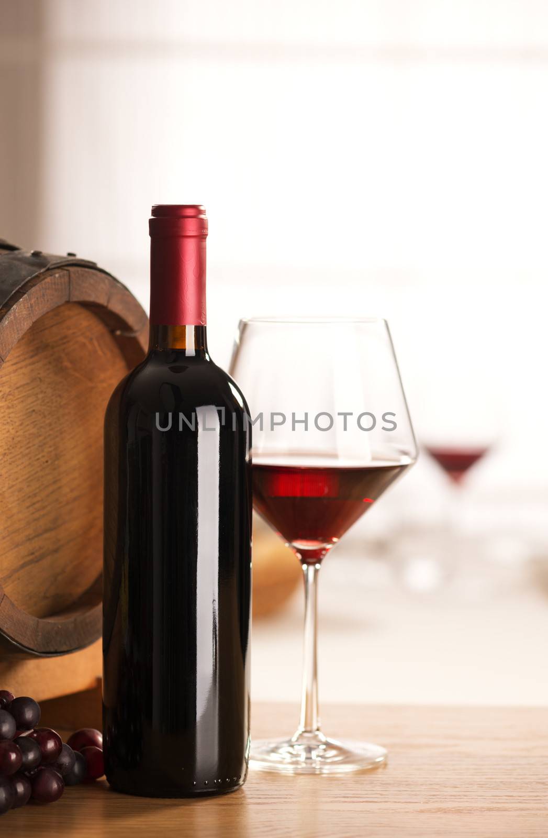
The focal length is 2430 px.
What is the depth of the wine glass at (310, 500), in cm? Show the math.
Edge pixels: (319, 319), (342, 773)
True size ≈ 24.4 cm
Size in the image = √((342 − 319)² + (773 − 319)²) = 455 px
Distance from the camera = focal length × true size / size in the image = 2430 × 24.4 / 455 = 130.3 cm
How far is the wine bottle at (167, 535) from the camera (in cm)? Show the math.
Edge pixels: (178, 204), (174, 796)
True size ≈ 29.8 cm
Size in the image = √((178 − 174)² + (796 − 204)²) = 592 px
Distance from the camera = focal length × true size / size in the image = 2430 × 29.8 / 592 = 122.3 cm
